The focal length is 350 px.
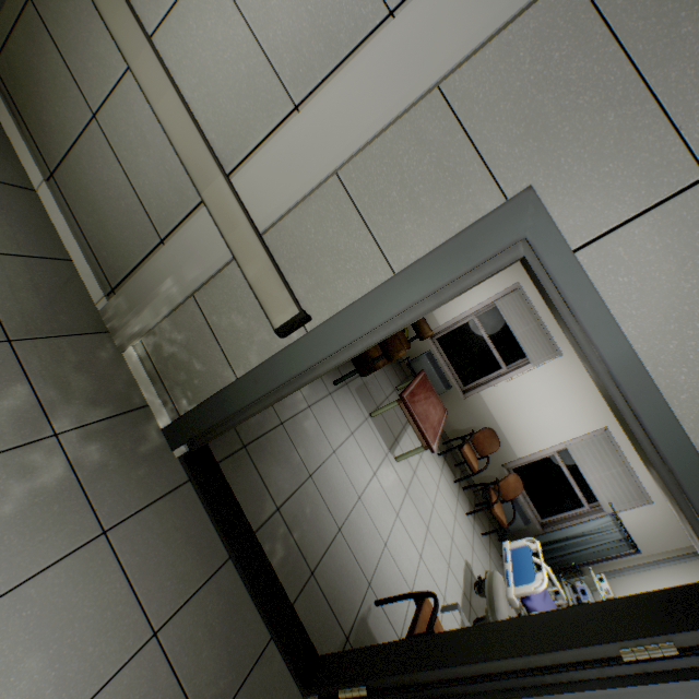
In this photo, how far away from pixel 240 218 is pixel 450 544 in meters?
4.65

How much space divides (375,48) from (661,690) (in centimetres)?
255

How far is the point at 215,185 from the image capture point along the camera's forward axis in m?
1.65

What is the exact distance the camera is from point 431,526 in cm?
434

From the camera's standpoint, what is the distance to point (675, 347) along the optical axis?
1164 millimetres

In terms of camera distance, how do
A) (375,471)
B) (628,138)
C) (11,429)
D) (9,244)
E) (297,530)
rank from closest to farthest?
(628,138) < (11,429) < (9,244) < (297,530) < (375,471)

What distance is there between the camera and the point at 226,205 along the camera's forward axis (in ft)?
5.41

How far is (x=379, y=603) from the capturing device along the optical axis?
9.16 feet

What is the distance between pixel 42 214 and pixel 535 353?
6197mm

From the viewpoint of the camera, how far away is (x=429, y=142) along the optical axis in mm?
1347

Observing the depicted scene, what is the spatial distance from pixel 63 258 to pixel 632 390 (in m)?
2.89

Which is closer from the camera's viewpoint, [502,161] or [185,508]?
[502,161]

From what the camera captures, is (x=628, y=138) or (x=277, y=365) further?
(x=277, y=365)

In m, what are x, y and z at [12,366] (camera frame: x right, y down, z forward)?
(-1.55, 0.08, 1.61)

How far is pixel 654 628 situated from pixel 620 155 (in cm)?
172

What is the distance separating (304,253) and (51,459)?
4.77 feet

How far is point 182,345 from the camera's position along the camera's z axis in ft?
6.35

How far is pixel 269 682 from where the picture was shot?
1851 mm

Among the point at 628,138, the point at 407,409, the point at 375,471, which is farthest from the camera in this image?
the point at 407,409

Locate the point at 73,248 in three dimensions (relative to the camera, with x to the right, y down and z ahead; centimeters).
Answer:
(-166, -61, 210)

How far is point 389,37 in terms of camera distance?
4.33 ft

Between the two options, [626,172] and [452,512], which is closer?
[626,172]

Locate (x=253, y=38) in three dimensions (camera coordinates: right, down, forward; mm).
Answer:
(-420, -1365, 1535)
